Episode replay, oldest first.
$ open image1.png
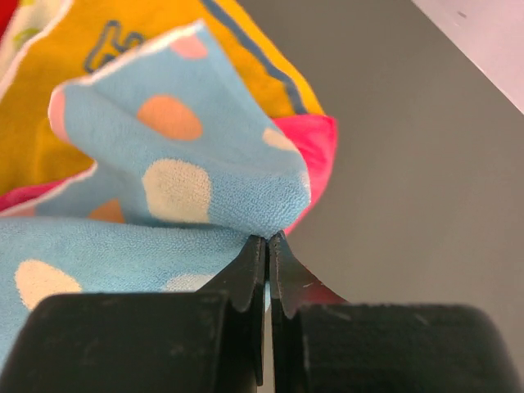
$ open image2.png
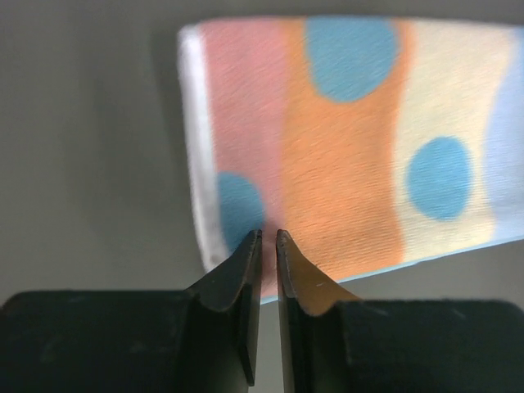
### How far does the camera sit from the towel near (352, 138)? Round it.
~0.15 m

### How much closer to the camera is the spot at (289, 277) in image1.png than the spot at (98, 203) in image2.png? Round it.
0.05 m

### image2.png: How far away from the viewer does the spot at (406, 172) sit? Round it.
~0.16 m

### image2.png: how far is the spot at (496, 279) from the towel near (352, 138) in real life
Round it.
~0.18 m

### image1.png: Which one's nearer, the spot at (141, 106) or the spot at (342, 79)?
the spot at (141, 106)

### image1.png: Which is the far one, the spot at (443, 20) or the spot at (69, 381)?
the spot at (443, 20)

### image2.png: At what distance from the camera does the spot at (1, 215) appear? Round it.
~0.13 m

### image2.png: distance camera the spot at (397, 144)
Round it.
~0.16 m

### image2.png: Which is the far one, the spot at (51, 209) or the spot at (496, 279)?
the spot at (496, 279)

